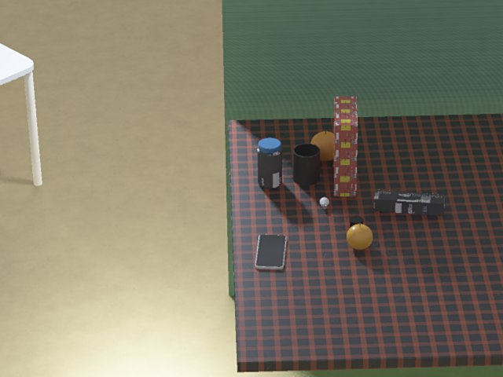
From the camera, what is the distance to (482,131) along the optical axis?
16.392ft

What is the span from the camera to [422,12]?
4.970m

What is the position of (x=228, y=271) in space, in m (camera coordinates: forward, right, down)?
(5.411, -0.070, 0.252)

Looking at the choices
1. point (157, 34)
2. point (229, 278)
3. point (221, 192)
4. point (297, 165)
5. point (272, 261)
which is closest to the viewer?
point (272, 261)

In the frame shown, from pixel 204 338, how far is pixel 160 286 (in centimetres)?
30.5

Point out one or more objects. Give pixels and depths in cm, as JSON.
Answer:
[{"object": "box", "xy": [409, 203], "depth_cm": 462.0}, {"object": "jar", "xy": [269, 163], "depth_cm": 470.4}]

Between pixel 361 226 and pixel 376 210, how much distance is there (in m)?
0.182

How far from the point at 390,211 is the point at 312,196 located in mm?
216

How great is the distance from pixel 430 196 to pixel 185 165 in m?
1.641

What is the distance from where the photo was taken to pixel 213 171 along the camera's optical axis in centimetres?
608.1

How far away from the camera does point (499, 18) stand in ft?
16.359

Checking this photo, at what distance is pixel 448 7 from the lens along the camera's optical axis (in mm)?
4964

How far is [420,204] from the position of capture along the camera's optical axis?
4.617 m

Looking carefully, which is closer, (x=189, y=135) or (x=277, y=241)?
(x=277, y=241)

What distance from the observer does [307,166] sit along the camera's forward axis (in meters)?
4.730

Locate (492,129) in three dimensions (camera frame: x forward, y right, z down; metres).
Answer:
(5.007, 0.677, -0.167)

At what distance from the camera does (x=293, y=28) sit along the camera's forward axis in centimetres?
498.5

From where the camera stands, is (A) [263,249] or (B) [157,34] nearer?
(A) [263,249]
